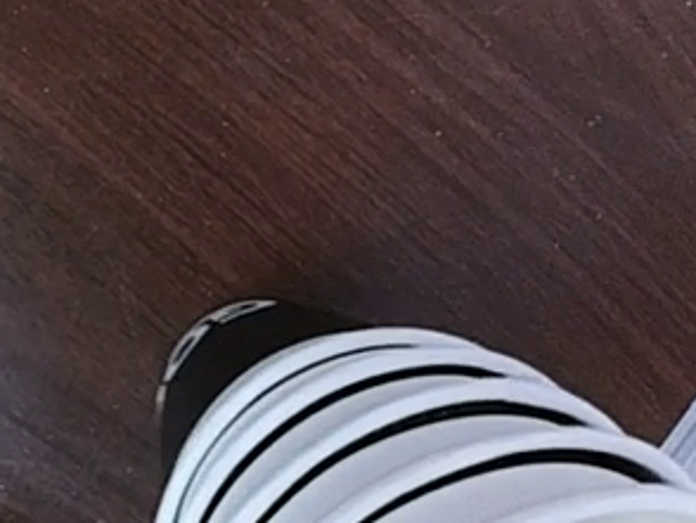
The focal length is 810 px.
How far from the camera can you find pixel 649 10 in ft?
0.917

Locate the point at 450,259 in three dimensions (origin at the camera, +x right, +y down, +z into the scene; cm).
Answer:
(3.4, -0.1, 26.8)

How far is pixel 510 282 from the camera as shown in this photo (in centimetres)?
27.5

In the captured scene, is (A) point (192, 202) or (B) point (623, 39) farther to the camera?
(B) point (623, 39)

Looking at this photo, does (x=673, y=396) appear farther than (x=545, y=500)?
Yes

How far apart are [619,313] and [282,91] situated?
0.147 meters

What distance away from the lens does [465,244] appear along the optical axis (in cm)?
26.9

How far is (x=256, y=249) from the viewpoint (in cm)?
24.9

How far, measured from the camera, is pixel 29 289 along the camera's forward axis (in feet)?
0.757

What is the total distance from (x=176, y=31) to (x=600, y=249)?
6.45 inches

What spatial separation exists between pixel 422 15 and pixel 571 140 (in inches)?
2.68

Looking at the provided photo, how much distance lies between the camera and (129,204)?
9.31 inches

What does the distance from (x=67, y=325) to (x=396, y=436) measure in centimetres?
15.5

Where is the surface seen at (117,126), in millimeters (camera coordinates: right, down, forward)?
(-68, -42, 233)

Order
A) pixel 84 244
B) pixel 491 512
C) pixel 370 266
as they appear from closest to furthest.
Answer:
pixel 491 512
pixel 84 244
pixel 370 266

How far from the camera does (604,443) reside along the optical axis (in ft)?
0.343

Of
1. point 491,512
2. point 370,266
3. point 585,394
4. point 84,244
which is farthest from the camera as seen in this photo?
point 585,394

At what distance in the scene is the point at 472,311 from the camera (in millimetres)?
273

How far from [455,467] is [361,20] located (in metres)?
0.184

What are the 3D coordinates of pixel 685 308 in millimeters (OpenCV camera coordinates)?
(134, 15, 300)

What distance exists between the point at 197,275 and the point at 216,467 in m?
0.128

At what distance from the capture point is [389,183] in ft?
0.850

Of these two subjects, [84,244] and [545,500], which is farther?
[84,244]
